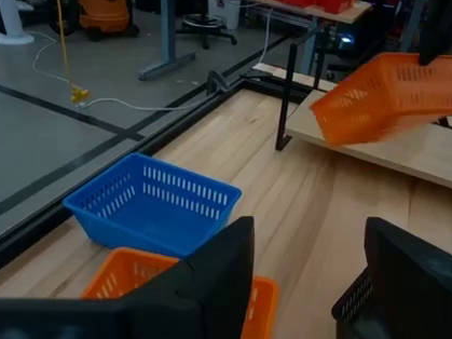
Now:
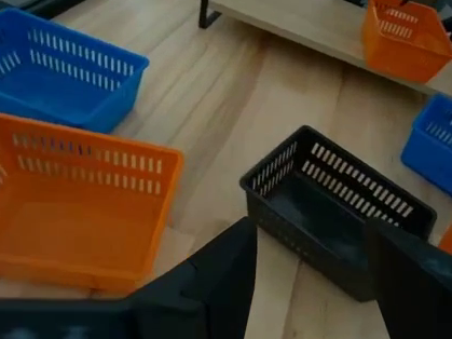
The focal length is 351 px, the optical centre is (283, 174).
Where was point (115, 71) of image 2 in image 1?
[212, 200]
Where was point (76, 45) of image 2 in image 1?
[181, 179]
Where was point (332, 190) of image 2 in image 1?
hidden
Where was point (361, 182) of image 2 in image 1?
hidden
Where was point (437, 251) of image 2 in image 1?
on the gripper
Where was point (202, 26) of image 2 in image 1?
[278, 149]
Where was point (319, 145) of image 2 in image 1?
hidden
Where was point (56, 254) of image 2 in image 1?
out of view
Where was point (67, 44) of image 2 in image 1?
[174, 179]
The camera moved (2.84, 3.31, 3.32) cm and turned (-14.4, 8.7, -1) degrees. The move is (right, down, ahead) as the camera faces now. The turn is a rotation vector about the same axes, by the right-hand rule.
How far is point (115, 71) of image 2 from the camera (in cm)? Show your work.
Match in image 1: (212, 200)
Lens distortion: small
Corrected for the turn = (212, 200) rotated by (14.4, -8.7, 1) degrees = (153, 108)
Shift in x = 153 − 115 = 38 px
Pixels from centre = 153 − 283 = -130 px
Depth = (focal length × move right − pixels from centre × move ahead) / shift = (351 × 2.84 − (-130) × 3.32) / 38 = (996.84 − (-431.6)) / 38 = 1428.44 / 38 = 37.6 cm
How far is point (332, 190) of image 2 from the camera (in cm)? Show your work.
Match in image 1: hidden, so can't triangulate
Depth by eye ≈ 37.5 cm
